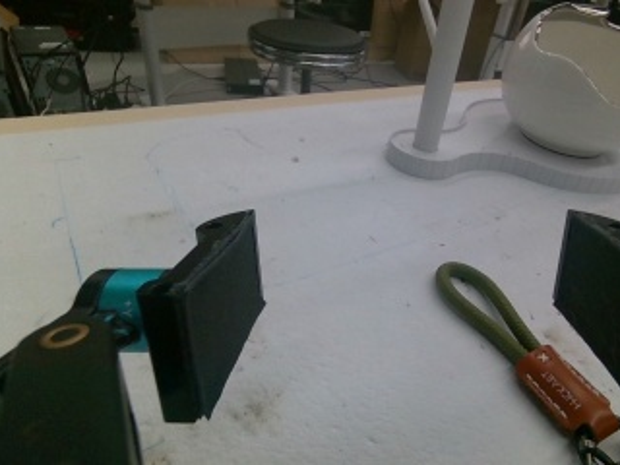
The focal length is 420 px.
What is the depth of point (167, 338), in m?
0.067
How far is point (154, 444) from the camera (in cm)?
14.1
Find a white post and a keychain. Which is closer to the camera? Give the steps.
White post: pixel (427, 119), depth: about 31.2 cm
Keychain: pixel (576, 403), depth: about 16.3 cm
Comparison: 16.3 < 31.2
Answer: keychain
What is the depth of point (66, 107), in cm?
130.2
